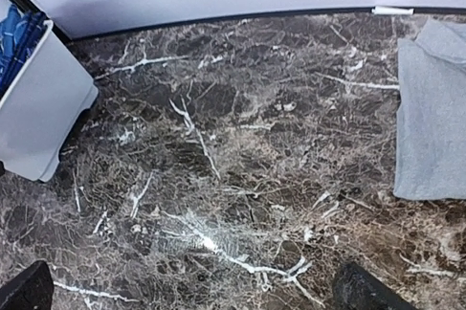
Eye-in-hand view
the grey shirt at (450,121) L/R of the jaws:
right
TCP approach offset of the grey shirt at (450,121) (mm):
176
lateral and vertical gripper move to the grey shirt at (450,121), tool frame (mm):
264 right / 31 down
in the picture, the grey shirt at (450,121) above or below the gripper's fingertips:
above
